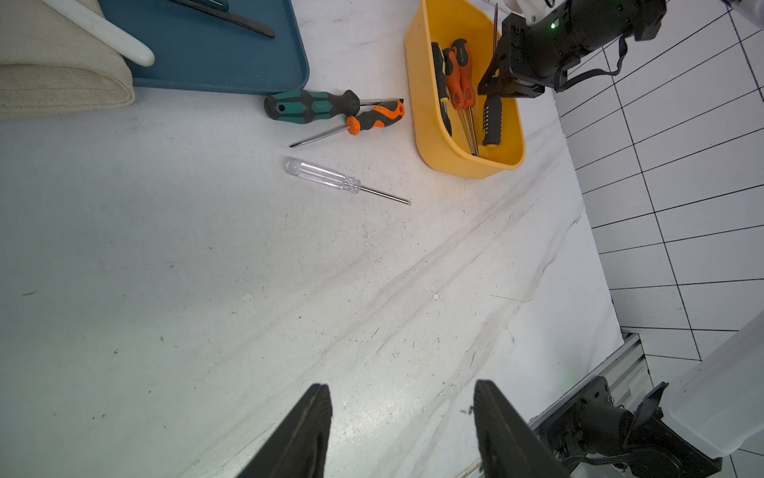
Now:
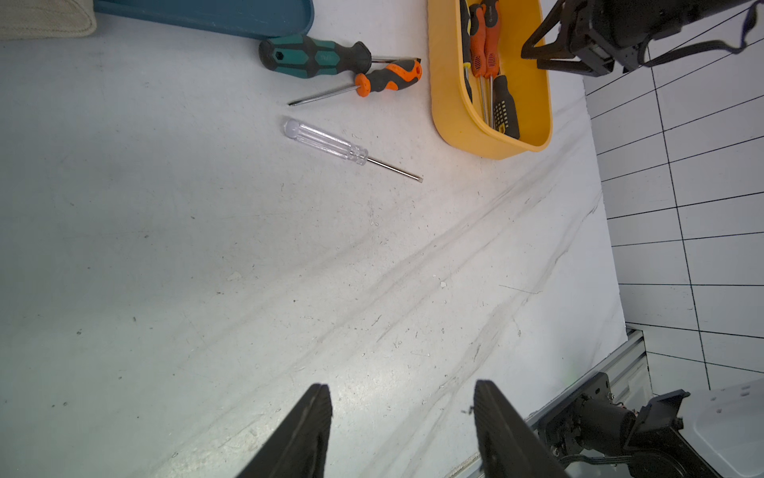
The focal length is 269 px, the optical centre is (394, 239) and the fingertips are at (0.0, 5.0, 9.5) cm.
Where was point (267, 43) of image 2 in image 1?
[271, 98]
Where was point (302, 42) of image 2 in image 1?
[300, 96]
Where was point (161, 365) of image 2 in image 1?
[184, 379]
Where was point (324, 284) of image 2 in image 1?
[326, 301]
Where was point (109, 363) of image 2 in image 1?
[140, 378]
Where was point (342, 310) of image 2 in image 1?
[343, 324]
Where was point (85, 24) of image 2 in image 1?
[126, 97]
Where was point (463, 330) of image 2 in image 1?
[458, 338]
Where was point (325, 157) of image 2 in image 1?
[323, 189]
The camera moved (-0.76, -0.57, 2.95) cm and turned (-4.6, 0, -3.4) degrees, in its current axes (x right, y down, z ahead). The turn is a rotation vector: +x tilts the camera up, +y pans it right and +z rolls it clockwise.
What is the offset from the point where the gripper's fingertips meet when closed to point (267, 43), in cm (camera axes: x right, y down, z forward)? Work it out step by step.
In image 1: (271, 98)
Lens distortion: small, but non-square pixels can throw off triangulation
Estimated depth ≈ 20.9 cm
Right of the camera ≈ -10.0 cm
Down from the camera ≈ -14.3 cm
From the fingertips = (right, down, depth) - fingertips = (-10.0, -14.3, 20.9) - (0.0, 5.0, 9.5) = (-10.0, -19.3, 11.4) cm
Between the fingers? no
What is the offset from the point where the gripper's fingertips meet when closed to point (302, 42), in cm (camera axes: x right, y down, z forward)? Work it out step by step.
In image 1: (300, 96)
Lens distortion: small, but non-square pixels can throw off triangulation
Estimated depth ≈ 21.6 cm
Right of the camera ≈ -7.5 cm
Down from the camera ≈ -14.9 cm
From the fingertips = (right, down, depth) - fingertips = (-7.5, -14.9, 21.6) - (0.0, 5.0, 9.5) = (-7.5, -19.9, 12.1) cm
Between the fingers? no
